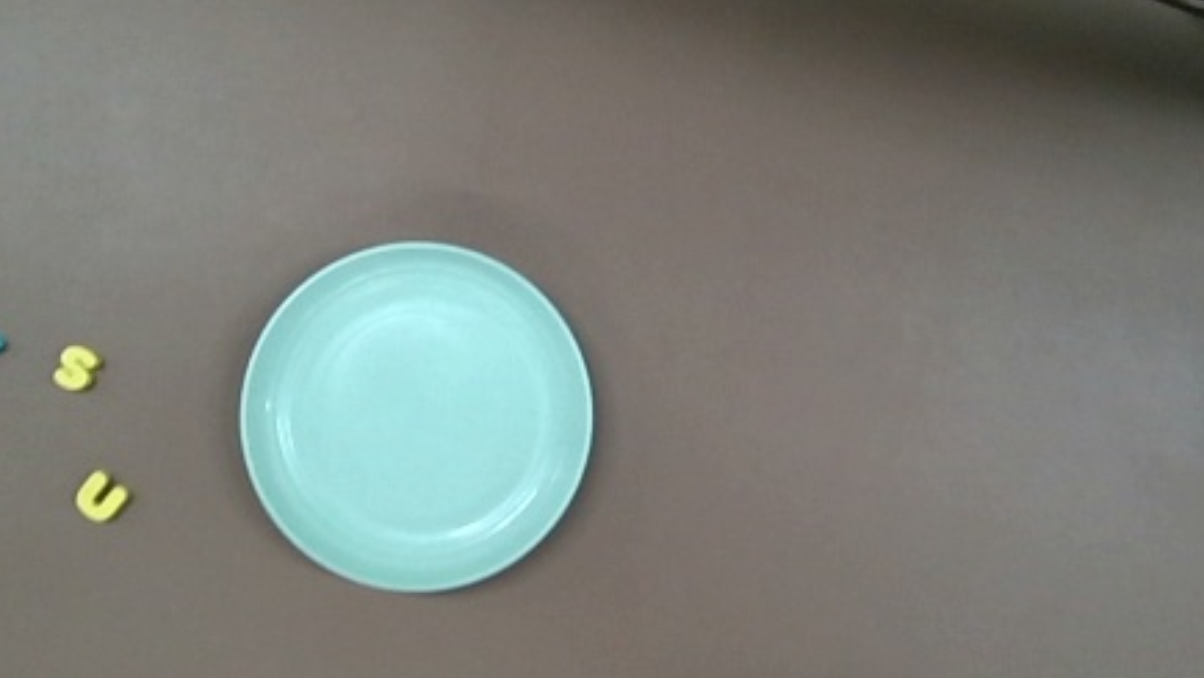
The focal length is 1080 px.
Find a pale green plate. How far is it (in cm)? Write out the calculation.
Pixel: (419, 413)
Edge pixels: (239, 417), (593, 417)
Span in the image = 593 - 239 = 354 px
Actual span: about 20.0 cm
Depth = focal length * actual span / span in the image = 1080 * 20.0 / 354 = 61.0 cm
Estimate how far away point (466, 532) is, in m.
0.625
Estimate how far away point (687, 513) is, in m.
0.643
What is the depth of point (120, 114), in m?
0.625
